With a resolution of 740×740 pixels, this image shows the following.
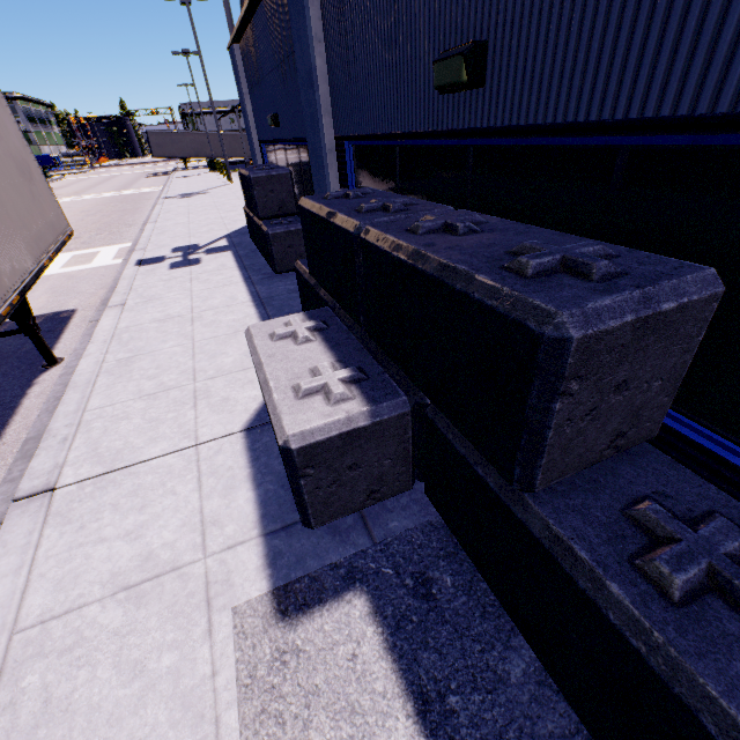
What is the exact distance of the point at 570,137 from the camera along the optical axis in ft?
7.64

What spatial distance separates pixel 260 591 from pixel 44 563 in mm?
1774

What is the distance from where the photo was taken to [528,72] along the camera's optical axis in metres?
2.47

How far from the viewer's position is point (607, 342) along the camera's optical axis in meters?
1.44

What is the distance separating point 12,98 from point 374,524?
405 ft

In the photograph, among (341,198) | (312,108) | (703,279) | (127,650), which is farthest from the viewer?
(312,108)

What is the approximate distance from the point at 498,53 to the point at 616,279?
217 cm

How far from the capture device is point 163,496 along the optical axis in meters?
3.33

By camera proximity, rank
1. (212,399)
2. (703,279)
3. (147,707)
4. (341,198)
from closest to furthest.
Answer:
(703,279)
(147,707)
(341,198)
(212,399)

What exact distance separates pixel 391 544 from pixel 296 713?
3.79ft

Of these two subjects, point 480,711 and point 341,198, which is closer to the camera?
point 480,711

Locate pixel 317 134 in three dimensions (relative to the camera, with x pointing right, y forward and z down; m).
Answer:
(-0.86, 6.08, -3.87)

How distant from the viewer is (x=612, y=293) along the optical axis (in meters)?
1.46

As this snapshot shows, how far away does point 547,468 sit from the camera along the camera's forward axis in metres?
1.74

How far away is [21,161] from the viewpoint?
21.3 ft

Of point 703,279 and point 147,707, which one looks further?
point 147,707

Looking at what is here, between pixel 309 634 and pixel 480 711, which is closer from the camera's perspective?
pixel 480 711

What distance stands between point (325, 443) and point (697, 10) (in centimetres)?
284

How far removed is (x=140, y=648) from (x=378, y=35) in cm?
590

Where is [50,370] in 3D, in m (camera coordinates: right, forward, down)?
(-5.11, 5.91, 0.01)

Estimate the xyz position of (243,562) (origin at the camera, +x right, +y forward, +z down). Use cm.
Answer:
(-97, 284, 148)

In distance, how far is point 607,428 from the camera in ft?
5.85

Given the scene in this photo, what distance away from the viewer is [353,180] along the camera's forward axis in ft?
19.5
